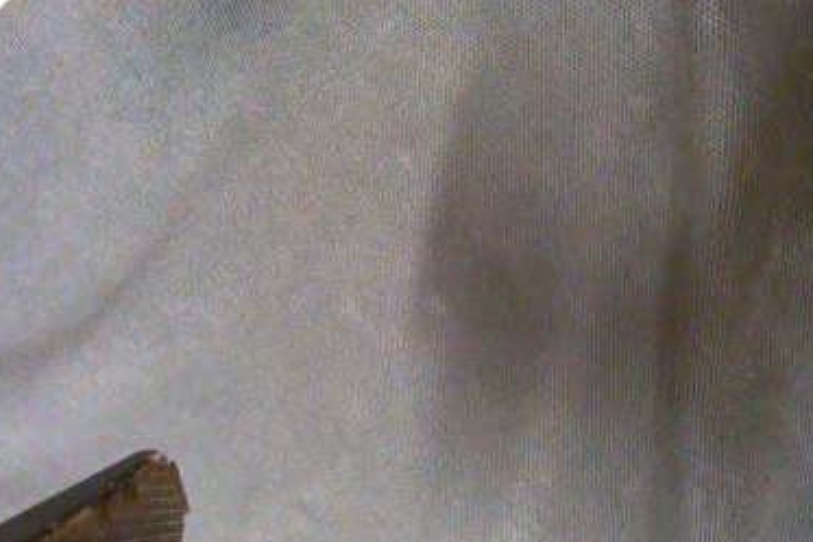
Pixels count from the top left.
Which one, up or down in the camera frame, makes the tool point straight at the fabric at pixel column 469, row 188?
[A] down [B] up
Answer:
B
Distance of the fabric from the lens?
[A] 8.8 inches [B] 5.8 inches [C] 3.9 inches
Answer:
B
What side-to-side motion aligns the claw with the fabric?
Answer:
0.3 inches to the left
